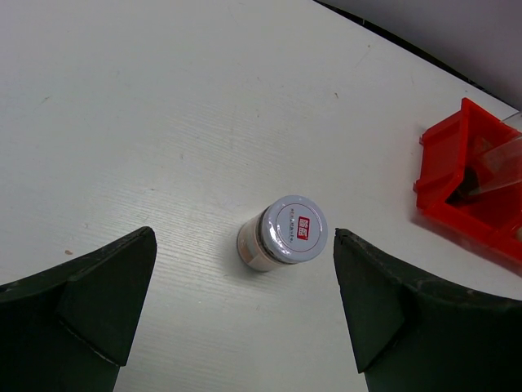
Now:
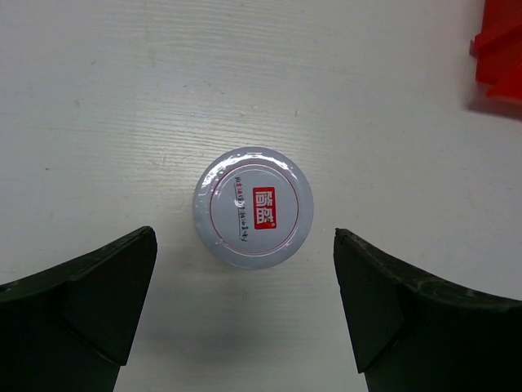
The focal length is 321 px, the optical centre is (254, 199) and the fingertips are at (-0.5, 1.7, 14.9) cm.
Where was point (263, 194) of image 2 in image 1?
[303, 221]
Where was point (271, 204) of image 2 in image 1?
[306, 227]
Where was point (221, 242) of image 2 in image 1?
[278, 240]
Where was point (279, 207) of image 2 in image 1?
[310, 230]
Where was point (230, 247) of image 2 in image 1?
[282, 244]
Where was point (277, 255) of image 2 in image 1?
[305, 255]
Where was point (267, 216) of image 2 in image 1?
[304, 232]
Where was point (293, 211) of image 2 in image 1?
[317, 234]
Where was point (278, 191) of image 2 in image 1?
[311, 221]
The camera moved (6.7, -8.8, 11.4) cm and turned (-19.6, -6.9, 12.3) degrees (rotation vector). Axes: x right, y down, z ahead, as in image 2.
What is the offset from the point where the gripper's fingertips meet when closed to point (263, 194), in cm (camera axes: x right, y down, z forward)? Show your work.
In image 1: (303, 221)
Lens distortion: small
Corrected for the turn = (303, 221) rotated by (19.6, 6.9, -12.3) degrees = (338, 92)
Parallax in y = 92 - 194 = -102 px
Pixels from centre = 92 - 199 = -107 px
Depth = (focal length * move down - pixels from centre * move ahead) / parallax = (321 * (-8.8) - (-107) * 11.4) / (-102) = (-2824.8 - (-1219.8)) / (-102) = -1605 / (-102) = 15.7 cm
Right of the camera = (x - centre x) * depth / focal length = (263 - 254) * 15.7 / 321 = 0.4 cm
Down from the camera = (y - centre y) * depth / focal length = (194 - 199) * 15.7 / 321 = -0.2 cm
From the fingertips = (right, down, depth) - fingertips = (0.4, -0.2, 15.7) - (-0.5, 1.7, 14.9) = (0.9, -1.9, 0.8) cm
Between the fingers? no
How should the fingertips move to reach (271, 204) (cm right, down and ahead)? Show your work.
In image 1: (306, 227)
Lens distortion: small
Corrected for the turn = (306, 227) rotated by (19.6, 6.9, -12.3) degrees = (342, 98)
Parallax in y = 98 - 204 = -106 px
Pixels from centre = 98 - 199 = -101 px
Depth = (focal length * move down - pixels from centre * move ahead) / parallax = (321 * (-8.8) - (-101) * 11.4) / (-106) = (-2824.8 - (-1151.4)) / (-106) = -1673.4 / (-106) = 15.8 cm
Right of the camera = (x - centre x) * depth / focal length = (271 - 254) * 15.8 / 321 = 0.8 cm
Down from the camera = (y - centre y) * depth / focal length = (204 - 199) * 15.8 / 321 = 0.2 cm
From the fingertips = (right, down, depth) - fingertips = (0.8, 0.2, 15.8) - (-0.5, 1.7, 14.9) = (1.3, -1.5, 0.9) cm
Between the fingers? no
